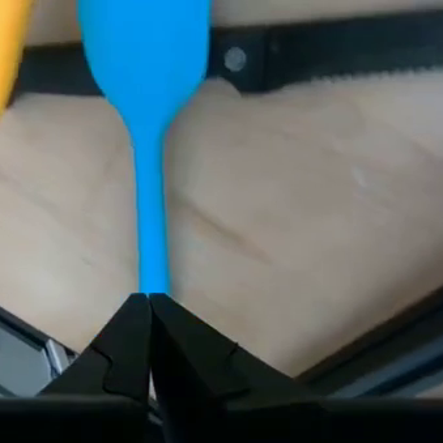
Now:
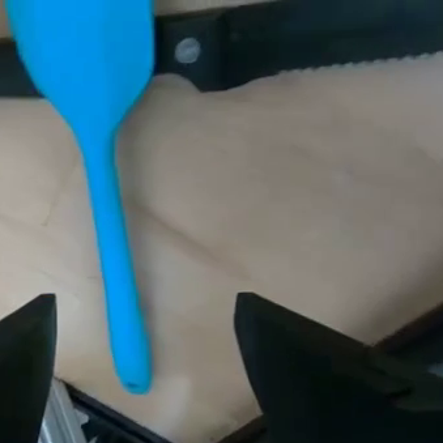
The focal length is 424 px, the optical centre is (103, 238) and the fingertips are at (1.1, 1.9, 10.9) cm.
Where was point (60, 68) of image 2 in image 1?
[122, 67]
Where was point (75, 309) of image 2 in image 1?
[105, 290]
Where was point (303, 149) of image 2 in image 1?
[326, 149]
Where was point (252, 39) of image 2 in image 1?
[293, 54]
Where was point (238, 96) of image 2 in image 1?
[273, 102]
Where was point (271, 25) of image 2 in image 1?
[309, 42]
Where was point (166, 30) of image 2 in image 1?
[218, 41]
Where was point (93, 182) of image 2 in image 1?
[140, 171]
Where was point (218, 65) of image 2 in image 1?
[261, 72]
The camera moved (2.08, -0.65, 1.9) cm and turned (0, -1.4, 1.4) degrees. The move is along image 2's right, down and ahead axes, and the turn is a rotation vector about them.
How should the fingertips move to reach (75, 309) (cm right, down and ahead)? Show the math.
In image 1: (105, 290)
Lens distortion: small
Without the rotation = (105, 290) rotated by (0, 1.4, -1.4) degrees = (117, 290)
Shift in x = 117 − 75 = 42 px
Pixels from centre = 117 − 103 = 14 px
Depth = (focal length × move right − pixels from centre × move ahead) / shift = (424 × 2.08 − 14 × 1.9) / 42 = (881.92 − 26.6) / 42 = 855.32 / 42 = 20.4 cm
Right of the camera = (x − centre x) × depth / focal length = (75 − 103) × 20.4 / 424 = -1.3 cm
Down from the camera = (y − centre y) × depth / focal length = (309 − 238) × 20.4 / 424 = 3.4 cm
Offset = (right, down, depth) − fingertips = (-1.3, 3.4, 20.4) − (1.1, 1.9, 10.9) = (-2.4, 1.5, 9.5) cm
Would closing now pinch that exact spot? no
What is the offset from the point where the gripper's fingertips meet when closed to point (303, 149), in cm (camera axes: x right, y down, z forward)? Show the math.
In image 1: (326, 149)
Lens distortion: small
Without the rotation = (326, 149) rotated by (0, 1.4, -1.4) degrees = (337, 142)
Shift in x = 337 − 303 = 34 px
Pixels from centre = 337 − 103 = 234 px
Depth = (focal length × move right − pixels from centre × move ahead) / shift = (424 × 2.08 − 234 × 1.9) / 34 = (881.92 − 444.6) / 34 = 437.32 / 34 = 12.9 cm
Right of the camera = (x − centre x) × depth / focal length = (303 − 103) × 12.9 / 424 = 6.1 cm
Down from the camera = (y − centre y) × depth / focal length = (149 − 238) × 12.9 / 424 = -2.7 cm
Offset = (right, down, depth) − fingertips = (6.1, -2.7, 12.9) − (1.1, 1.9, 10.9) = (5.0, -4.6, 2.0) cm
Would closing now pinch that exact spot? no
